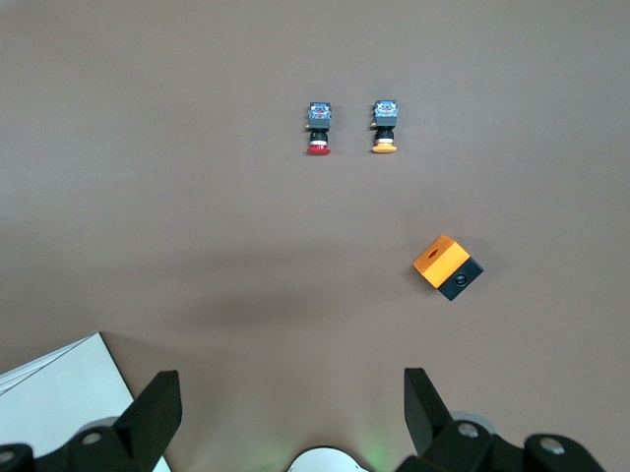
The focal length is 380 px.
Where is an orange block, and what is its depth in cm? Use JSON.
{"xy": [445, 256], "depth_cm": 58.2}
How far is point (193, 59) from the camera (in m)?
0.62
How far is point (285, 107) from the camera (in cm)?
62.9
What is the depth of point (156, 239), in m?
0.67
